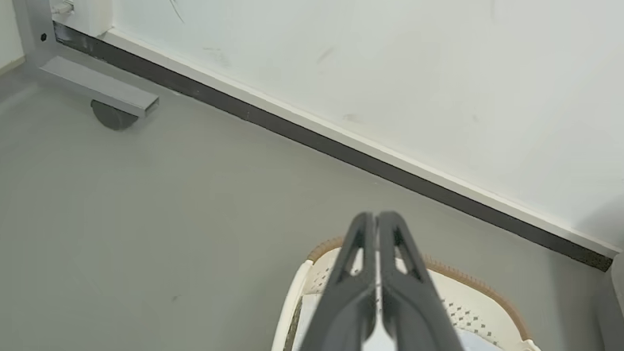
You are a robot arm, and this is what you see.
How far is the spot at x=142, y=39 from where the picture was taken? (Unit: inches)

28.6 in

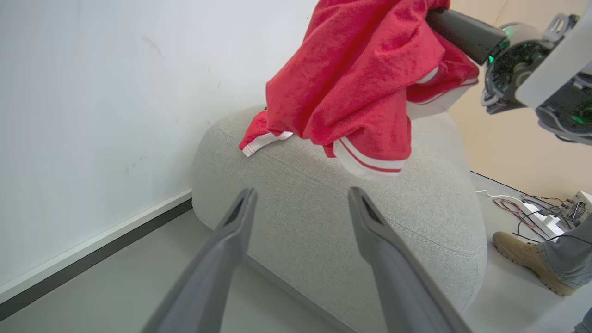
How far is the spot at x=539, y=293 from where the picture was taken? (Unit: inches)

29.3 in

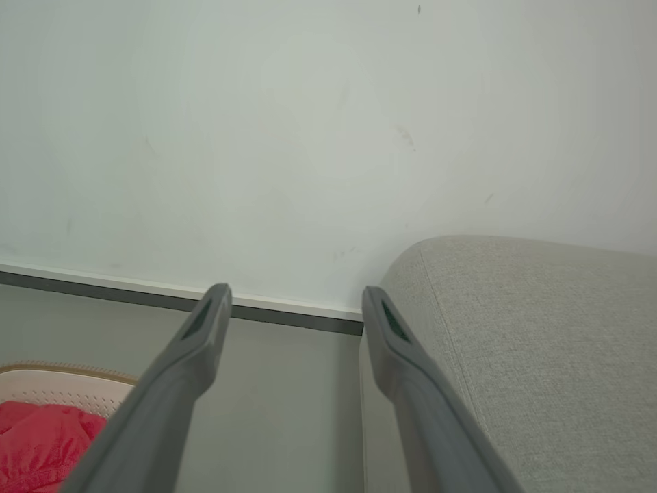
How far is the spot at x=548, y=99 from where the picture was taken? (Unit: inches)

19.9 in

